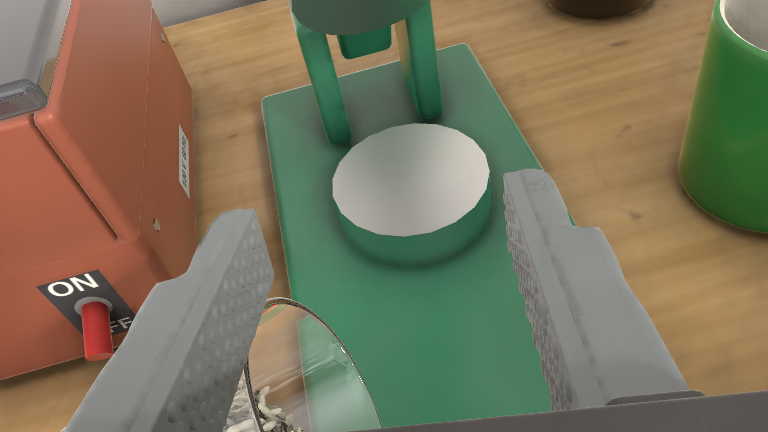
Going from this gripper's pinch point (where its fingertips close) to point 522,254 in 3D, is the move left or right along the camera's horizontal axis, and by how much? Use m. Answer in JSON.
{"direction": "right", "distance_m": 0.026}

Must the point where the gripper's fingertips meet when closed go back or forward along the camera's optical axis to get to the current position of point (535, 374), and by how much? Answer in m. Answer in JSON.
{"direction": "forward", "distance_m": 0.096}

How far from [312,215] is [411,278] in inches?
2.68

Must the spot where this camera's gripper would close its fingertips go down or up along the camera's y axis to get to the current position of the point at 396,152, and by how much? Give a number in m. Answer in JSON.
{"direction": "up", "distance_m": 0.034}

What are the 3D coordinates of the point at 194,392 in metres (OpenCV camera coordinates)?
(-0.031, 0.029, 0.105)

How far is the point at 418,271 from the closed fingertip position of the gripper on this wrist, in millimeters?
141

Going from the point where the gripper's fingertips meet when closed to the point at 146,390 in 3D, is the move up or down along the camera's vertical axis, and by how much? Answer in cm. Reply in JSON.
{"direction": "down", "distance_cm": 2.4}

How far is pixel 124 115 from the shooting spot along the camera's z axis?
0.902 ft

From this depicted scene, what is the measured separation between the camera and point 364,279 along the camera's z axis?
0.962ft

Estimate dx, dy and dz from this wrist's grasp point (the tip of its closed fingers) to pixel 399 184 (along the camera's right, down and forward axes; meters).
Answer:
(0.008, -0.017, 0.147)

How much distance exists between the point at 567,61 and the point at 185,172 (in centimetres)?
24.7

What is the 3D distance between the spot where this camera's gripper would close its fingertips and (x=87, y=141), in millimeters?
133

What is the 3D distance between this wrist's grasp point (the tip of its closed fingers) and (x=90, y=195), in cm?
13.4

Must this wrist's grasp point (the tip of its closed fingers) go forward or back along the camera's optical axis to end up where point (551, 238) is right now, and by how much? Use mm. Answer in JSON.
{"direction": "back", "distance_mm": 38}

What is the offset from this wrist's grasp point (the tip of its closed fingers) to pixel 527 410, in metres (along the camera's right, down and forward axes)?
(0.055, 0.072, 0.087)

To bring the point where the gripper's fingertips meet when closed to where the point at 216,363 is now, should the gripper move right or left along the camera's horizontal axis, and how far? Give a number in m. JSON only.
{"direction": "left", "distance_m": 0.031}

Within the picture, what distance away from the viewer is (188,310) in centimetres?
11.5

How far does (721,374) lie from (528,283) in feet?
0.612

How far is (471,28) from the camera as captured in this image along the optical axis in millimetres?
448

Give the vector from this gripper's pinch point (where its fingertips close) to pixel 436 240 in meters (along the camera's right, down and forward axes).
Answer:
(0.024, 0.009, 0.130)
